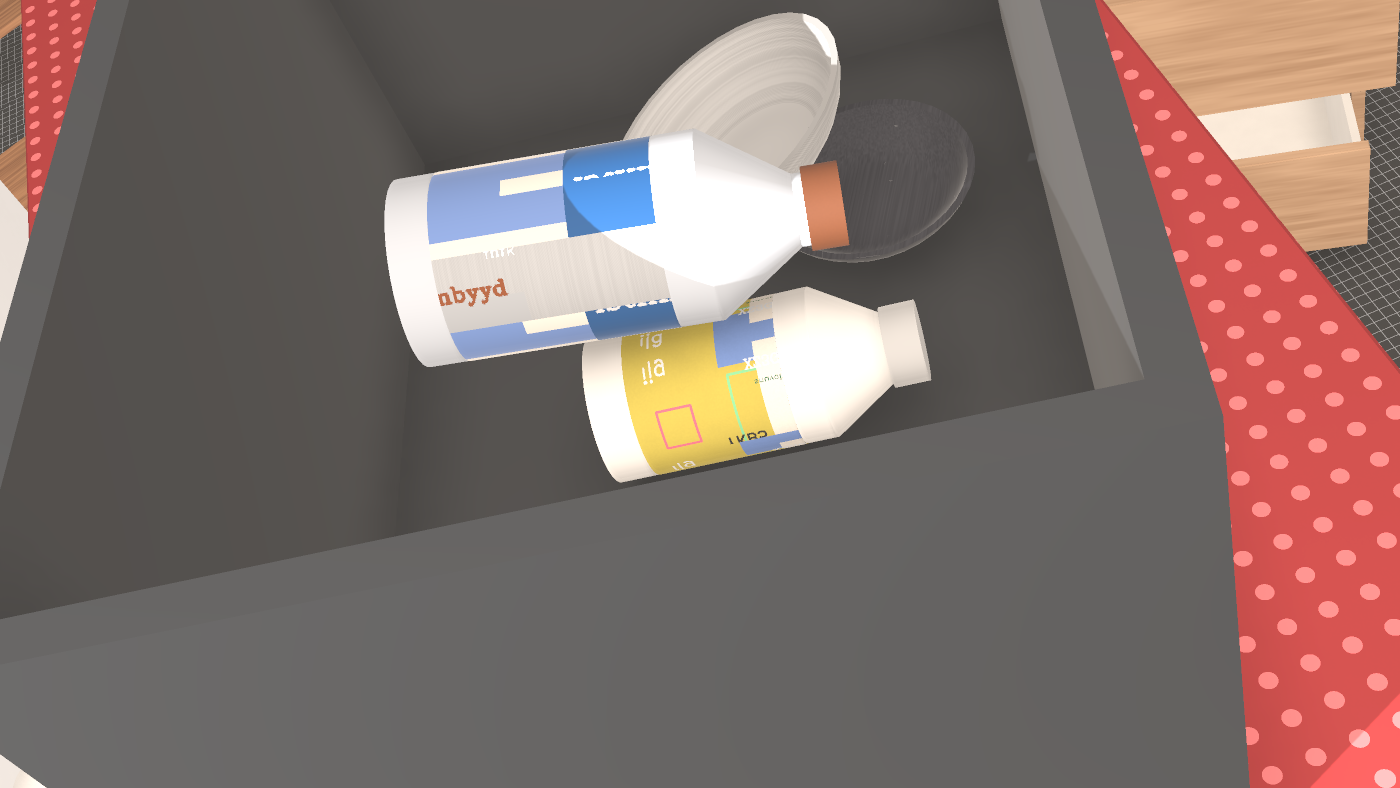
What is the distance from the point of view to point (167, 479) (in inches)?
19.63

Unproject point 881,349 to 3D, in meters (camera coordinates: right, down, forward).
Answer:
(0.065, -0.016, 0.597)

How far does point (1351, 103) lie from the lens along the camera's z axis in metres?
1.666

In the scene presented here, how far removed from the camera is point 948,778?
452 mm

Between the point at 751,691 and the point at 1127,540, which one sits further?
the point at 751,691

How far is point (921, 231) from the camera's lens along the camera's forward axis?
669mm

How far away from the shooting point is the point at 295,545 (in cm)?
57.2

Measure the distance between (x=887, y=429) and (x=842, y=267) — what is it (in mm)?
85

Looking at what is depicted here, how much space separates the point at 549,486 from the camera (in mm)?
653

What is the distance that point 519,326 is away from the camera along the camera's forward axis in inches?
22.71

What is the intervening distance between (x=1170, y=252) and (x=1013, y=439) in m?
0.057

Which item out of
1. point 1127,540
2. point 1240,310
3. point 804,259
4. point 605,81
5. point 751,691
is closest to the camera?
point 1127,540

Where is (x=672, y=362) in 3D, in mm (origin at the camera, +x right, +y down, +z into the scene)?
(-10, -11, 599)

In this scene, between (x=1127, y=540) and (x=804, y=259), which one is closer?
(x=1127, y=540)

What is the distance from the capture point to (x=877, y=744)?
434 mm

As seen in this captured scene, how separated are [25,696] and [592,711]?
0.134m

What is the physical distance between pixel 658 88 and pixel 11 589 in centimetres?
39.4
